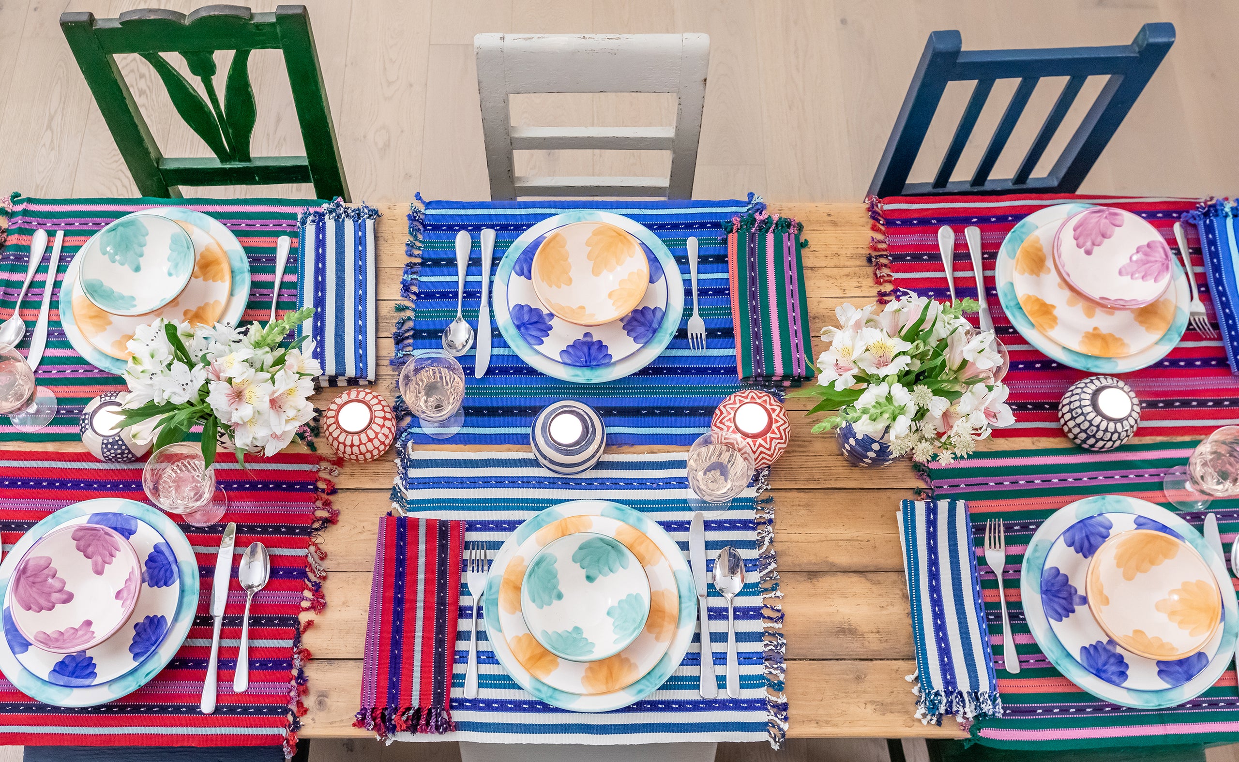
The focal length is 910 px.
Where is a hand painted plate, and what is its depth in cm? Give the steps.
Location: (680, 622)
Opposite edges: (487, 585), (695, 630)
Size in pixels = √((695 − 487)² + (630 − 585)²) = 213 px
Physical size ≈ 26.7 cm
Depth = focal length × physical size ÷ size in pixels = 910 × 26.7 ÷ 213 = 114.1 cm
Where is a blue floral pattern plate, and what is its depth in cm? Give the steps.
Location: (586, 341)
Opposite edges: (494, 306), (680, 314)
Size in pixels = √((680 − 494)² + (314 − 306)²) = 186 px
Physical size ≈ 25.9 cm
Depth = focal length × physical size ÷ size in pixels = 910 × 25.9 ÷ 186 = 126.7 cm
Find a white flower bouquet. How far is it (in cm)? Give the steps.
Location: (911, 378)
Opposite edges: (822, 356), (1010, 408)
Size in pixels = √((1010 − 822)² + (408 − 356)²) = 195 px
Physical size ≈ 22.3 cm
Depth = focal length × physical size ÷ size in pixels = 910 × 22.3 ÷ 195 = 104.1 cm
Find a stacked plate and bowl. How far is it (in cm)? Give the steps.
Location: (590, 606)
Opposite edges: (508, 539), (674, 670)
Size in pixels = √((674 − 508)² + (670 − 539)²) = 211 px
Physical size ≈ 26.5 cm
Depth = focal length × physical size ÷ size in pixels = 910 × 26.5 ÷ 211 = 114.3 cm
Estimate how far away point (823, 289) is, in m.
1.34
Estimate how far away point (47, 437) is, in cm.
123.4
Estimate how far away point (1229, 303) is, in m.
1.31
